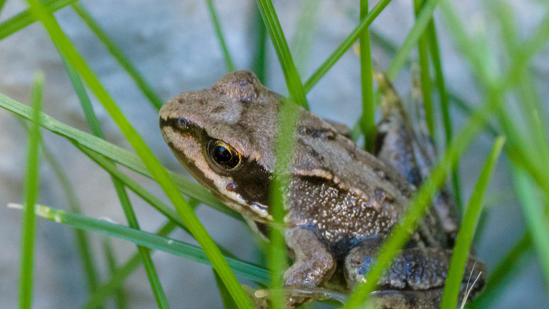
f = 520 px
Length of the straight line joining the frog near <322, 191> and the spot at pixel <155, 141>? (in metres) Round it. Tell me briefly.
Approximately 0.03 m.
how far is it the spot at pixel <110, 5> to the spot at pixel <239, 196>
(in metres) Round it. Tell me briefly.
Around 0.04 m.
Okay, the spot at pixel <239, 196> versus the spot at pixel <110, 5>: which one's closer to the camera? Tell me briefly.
The closer one is the spot at pixel <239, 196>.
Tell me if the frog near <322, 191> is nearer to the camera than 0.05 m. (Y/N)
N
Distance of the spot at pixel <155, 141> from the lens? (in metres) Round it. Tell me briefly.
Maybe 0.08 m.
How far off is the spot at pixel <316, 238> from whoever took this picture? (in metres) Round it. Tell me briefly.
Roughly 0.06 m.
